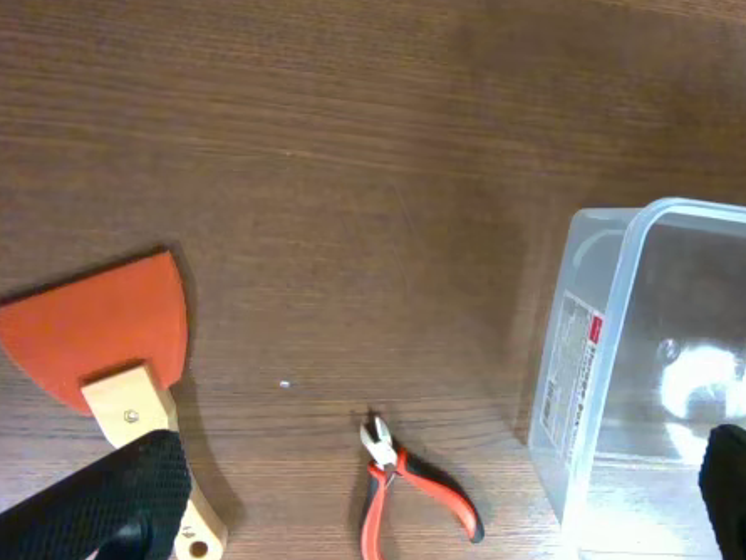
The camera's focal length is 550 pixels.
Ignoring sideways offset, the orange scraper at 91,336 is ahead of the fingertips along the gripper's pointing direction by 17.2 centimetres.
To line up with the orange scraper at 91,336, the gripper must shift left.
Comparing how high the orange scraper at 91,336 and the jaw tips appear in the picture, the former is higher.
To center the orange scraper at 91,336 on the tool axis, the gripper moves 19.1 centimetres to the left and 9.0 centimetres down.
